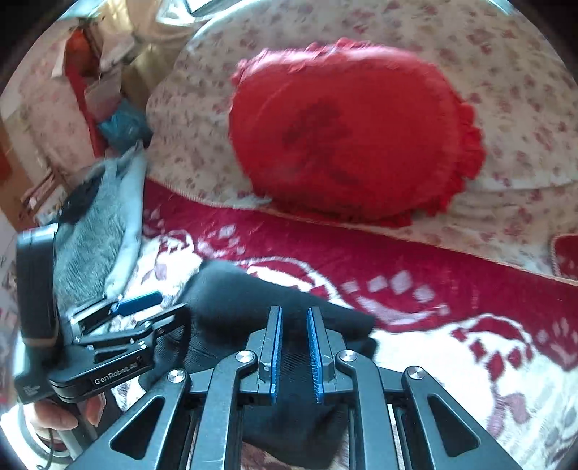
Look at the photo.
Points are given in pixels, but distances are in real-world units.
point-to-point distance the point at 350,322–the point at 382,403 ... 0.103 meters
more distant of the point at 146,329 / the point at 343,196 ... The point at 343,196
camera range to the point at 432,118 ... 0.199 meters
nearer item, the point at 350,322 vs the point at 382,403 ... The point at 382,403
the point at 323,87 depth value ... 0.231 meters
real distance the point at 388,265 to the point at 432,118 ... 0.202 meters
